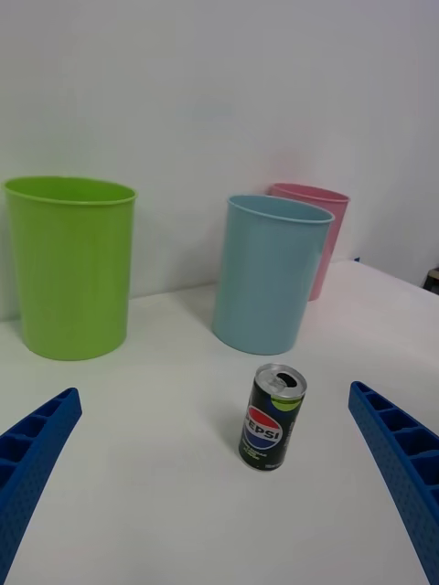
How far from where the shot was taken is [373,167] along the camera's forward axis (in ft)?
3.200

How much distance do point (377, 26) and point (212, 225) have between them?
0.566 metres

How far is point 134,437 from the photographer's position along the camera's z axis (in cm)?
39.7

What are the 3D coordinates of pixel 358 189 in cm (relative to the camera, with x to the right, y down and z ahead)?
(38.5, -28.7, 97.8)

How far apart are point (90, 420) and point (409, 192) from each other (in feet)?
3.795

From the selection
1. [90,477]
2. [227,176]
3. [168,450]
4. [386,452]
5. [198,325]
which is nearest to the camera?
[386,452]

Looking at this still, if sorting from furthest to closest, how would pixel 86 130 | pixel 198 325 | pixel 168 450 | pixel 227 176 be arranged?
pixel 227 176 > pixel 198 325 > pixel 86 130 > pixel 168 450

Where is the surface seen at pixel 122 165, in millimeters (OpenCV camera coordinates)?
(-154, -206, 574)

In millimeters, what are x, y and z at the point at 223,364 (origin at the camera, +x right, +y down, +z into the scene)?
(8, 106, 544)

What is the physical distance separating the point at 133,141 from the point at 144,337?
12.35 inches

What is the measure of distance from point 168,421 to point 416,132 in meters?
1.066

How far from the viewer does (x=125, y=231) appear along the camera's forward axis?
47.1 cm

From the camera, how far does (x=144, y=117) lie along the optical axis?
0.562m

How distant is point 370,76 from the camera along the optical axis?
0.823m

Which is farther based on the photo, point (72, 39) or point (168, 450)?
point (72, 39)

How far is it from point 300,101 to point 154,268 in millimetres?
455

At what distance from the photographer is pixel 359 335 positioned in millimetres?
677

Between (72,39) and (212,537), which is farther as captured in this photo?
(72,39)

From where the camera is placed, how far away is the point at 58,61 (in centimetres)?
46.7

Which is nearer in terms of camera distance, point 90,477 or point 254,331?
point 90,477

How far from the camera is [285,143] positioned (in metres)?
0.758

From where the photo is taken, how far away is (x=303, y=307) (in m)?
0.575

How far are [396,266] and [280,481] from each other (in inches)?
45.30
